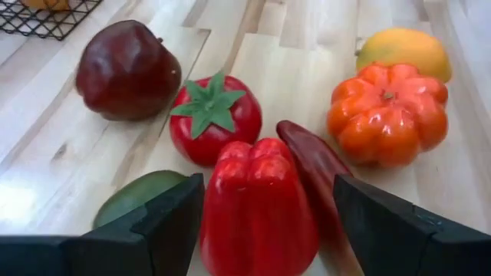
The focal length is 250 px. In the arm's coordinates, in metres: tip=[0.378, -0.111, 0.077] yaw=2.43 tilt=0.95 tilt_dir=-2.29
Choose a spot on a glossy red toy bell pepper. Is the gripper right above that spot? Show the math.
Glossy red toy bell pepper: at (261, 207)
Where the gripper would land: (269, 192)
Gap right in the image ≈ -0.003 m
Gap up in the image ≈ -0.005 m
Image right, in the arm's axes = (cos(yaw), sin(yaw)) = (cos(2.43), sin(2.43)) = (-0.757, 0.653)
Image up, in the arm's axes = (-sin(yaw), cos(yaw)) = (-0.653, -0.757)
Move = gap right * image right + gap up * image up = -0.003 * (-0.757, 0.653) + (-0.005) * (-0.653, -0.757) = (0.006, 0.002) m
Target = tip + move = (0.378, -0.111) + (0.006, 0.002) = (0.384, -0.109) m
Distance to move = sqrt(0.006^2 + 0.002^2) = 0.006 m
Lined up (within 0.02 m)? 0.006 < 0.02, so yes
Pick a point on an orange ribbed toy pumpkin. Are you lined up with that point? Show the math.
Orange ribbed toy pumpkin: at (387, 113)
Where the gripper would land: (269, 192)
Gap right in the image ≈ 0.082 m
Gap up in the image ≈ 0.058 m
Image right, in the arm's axes = (cos(yaw), sin(yaw)) = (cos(2.43), sin(2.43)) = (-0.757, 0.653)
Image up, in the arm's axes = (-sin(yaw), cos(yaw)) = (-0.653, -0.757)
Move = gap right * image right + gap up * image up = 0.082 * (-0.757, 0.653) + 0.058 * (-0.653, -0.757) = (-0.100, 0.010) m
Target = tip + move = (0.378, -0.111) + (-0.100, 0.010) = (0.278, -0.101) m
Distance to move = sqrt((-0.100)^2 + 0.010^2) = 0.100 m
Lined up (within 0.02 m)? 0.100 >= 0.02, so no
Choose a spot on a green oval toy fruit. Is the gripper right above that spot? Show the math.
Green oval toy fruit: at (136, 195)
Where the gripper would land: (269, 192)
Gap right in the image ≈ -0.077 m
Gap up in the image ≈ 0.011 m
Image right, in the arm's axes = (cos(yaw), sin(yaw)) = (cos(2.43), sin(2.43)) = (-0.757, 0.653)
Image up, in the arm's axes = (-sin(yaw), cos(yaw)) = (-0.653, -0.757)
Move = gap right * image right + gap up * image up = -0.077 * (-0.757, 0.653) + 0.011 * (-0.653, -0.757) = (0.051, -0.059) m
Target = tip + move = (0.378, -0.111) + (0.051, -0.059) = (0.429, -0.170) m
Distance to move = sqrt(0.051^2 + (-0.059)^2) = 0.078 m
Lined up (within 0.02 m)? 0.078 >= 0.02, so no
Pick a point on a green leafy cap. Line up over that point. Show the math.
Green leafy cap: at (214, 116)
Where the gripper would land: (269, 192)
Gap right in the image ≈ -0.031 m
Gap up in the image ≈ 0.057 m
Image right, in the arm's axes = (cos(yaw), sin(yaw)) = (cos(2.43), sin(2.43)) = (-0.757, 0.653)
Image up, in the arm's axes = (-sin(yaw), cos(yaw)) = (-0.653, -0.757)
Move = gap right * image right + gap up * image up = -0.031 * (-0.757, 0.653) + 0.057 * (-0.653, -0.757) = (-0.014, -0.063) m
Target = tip + move = (0.378, -0.111) + (-0.014, -0.063) = (0.364, -0.174) m
Distance to move = sqrt((-0.014)^2 + (-0.063)^2) = 0.065 m
Already lined up (within 0.02 m)? 0.065 >= 0.02, so no
